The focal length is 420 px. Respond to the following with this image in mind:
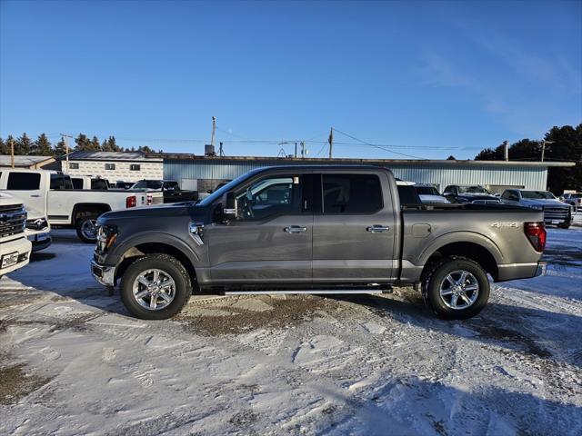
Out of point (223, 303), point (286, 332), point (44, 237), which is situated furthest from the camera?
point (44, 237)

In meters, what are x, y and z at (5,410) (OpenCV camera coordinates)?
(-2.11, 1.42, 3.12)

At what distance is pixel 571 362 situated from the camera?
161 inches

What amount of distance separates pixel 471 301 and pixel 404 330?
1012 millimetres

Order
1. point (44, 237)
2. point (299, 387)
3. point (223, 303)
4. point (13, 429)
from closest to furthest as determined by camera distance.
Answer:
point (13, 429) → point (299, 387) → point (223, 303) → point (44, 237)

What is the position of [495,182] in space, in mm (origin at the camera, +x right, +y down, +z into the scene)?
(17027, -2996, 35125)

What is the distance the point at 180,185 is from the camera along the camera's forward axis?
35125 millimetres

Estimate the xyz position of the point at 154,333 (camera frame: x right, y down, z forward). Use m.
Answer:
(-1.52, 1.29, 4.69)

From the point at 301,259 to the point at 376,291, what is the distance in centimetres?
102

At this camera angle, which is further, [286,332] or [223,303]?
[223,303]

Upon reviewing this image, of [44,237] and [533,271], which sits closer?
[533,271]

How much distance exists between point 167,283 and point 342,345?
2.20m

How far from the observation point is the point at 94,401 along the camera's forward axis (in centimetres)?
324

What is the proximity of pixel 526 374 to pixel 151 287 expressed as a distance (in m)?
4.06

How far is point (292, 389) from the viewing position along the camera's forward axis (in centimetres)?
350

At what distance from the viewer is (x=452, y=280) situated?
5.23 m

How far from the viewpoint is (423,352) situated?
4266 mm

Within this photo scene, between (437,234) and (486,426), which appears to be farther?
(437,234)

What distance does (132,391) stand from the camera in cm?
341

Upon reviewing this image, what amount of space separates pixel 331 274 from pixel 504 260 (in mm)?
2163

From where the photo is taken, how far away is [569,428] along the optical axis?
298 centimetres

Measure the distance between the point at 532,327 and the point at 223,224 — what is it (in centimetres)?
392

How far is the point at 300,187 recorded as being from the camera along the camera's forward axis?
521cm
